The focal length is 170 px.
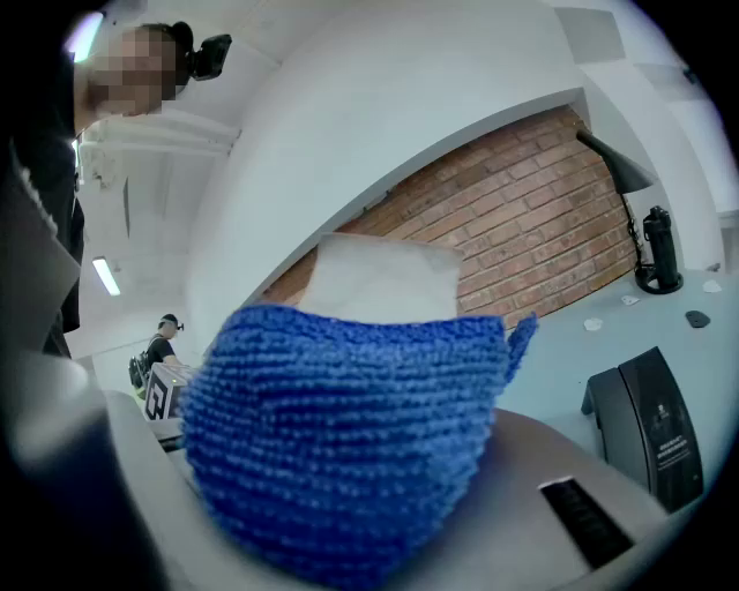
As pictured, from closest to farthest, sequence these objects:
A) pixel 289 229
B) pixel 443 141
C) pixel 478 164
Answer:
pixel 443 141 < pixel 478 164 < pixel 289 229

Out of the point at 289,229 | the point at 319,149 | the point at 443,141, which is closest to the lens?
the point at 443,141

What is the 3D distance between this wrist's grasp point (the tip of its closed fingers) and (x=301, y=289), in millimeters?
923

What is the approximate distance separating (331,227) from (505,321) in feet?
2.529

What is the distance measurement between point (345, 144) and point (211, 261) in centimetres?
129.8

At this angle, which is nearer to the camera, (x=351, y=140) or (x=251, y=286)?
(x=351, y=140)

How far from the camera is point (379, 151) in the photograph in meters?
0.506

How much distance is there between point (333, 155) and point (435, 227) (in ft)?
1.595

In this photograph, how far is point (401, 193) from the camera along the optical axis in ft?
2.085

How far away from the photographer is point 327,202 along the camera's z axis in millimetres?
615

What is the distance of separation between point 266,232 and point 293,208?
222 millimetres

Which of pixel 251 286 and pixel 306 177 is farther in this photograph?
pixel 251 286

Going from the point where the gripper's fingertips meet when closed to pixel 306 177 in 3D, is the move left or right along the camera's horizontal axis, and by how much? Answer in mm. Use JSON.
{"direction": "left", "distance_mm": 258}

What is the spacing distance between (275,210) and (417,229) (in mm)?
652

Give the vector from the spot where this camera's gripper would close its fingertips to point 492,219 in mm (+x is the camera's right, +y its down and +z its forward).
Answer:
(431, -307, 399)

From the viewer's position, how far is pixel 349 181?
1.855 ft

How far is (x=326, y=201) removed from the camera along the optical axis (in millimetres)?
616

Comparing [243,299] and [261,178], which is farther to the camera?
[243,299]

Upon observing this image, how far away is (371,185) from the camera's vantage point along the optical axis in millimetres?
542

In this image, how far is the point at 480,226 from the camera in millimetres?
529

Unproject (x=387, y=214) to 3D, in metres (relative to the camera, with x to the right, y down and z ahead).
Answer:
(0.071, -0.326, 0.679)

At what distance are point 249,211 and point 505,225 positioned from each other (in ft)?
3.872

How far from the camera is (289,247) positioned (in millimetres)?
735

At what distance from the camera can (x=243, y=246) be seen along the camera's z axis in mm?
873

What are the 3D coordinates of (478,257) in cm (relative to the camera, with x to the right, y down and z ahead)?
(38.3, -12.4, 55.1)

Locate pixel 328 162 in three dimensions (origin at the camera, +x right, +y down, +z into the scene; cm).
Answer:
(-16.2, -51.0, 57.6)
